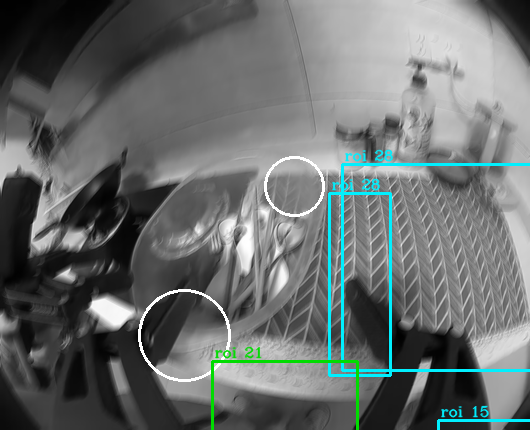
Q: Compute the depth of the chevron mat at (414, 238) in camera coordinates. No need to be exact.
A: Maybe 291 mm.
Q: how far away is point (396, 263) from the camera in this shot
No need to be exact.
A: 274 mm, roughly.
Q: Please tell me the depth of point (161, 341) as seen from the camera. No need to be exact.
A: Looks like 69 mm.
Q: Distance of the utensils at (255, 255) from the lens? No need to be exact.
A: 297 mm or so.
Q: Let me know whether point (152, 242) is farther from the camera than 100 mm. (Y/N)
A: Y
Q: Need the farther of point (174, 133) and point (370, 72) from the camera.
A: I think point (174, 133).
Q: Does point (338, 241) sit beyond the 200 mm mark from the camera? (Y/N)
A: Y
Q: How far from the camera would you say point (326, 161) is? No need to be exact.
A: Its depth is about 491 mm.
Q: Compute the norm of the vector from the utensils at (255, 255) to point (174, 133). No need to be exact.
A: approx 535 mm
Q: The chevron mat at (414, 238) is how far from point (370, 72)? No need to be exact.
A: 388 mm
